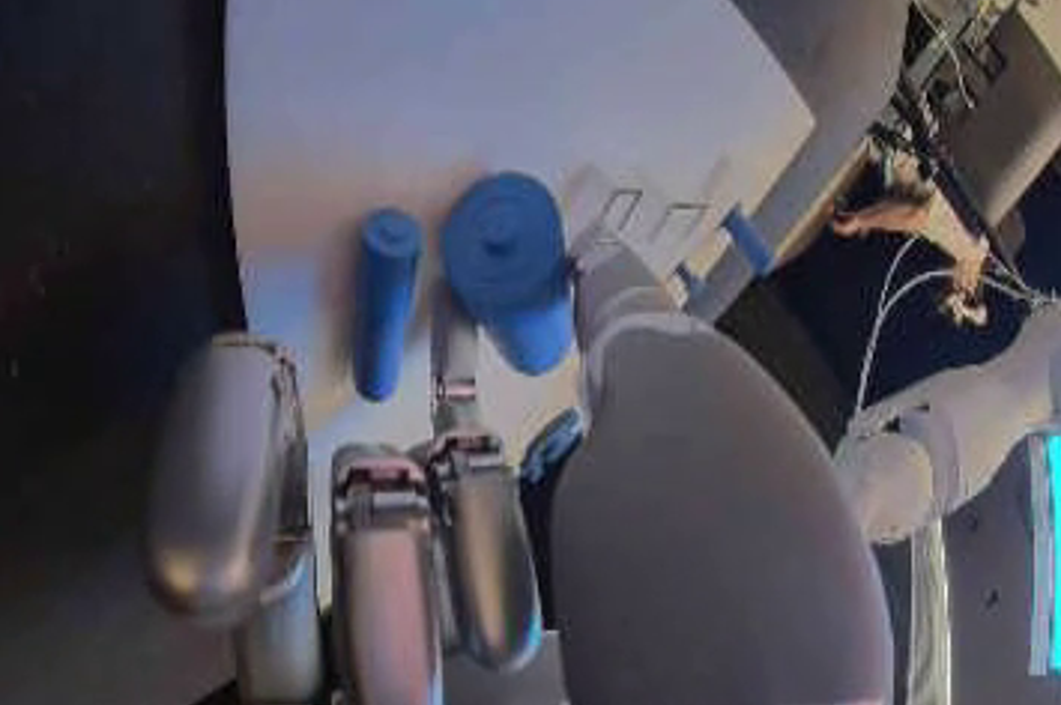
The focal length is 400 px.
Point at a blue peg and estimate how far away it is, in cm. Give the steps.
Position in the image: (387, 303)
Endpoints: (378, 399), (392, 211)
Size in the image = √((392 − 378)² + (399 − 211)²) = 189 px
Physical size ≈ 4.7 cm
Distance = focal length × physical size ÷ size in the image = 400 × 4.7 ÷ 189 = 9.9 cm
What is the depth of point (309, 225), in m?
0.078
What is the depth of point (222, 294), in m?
0.077
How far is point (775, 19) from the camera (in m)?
0.128
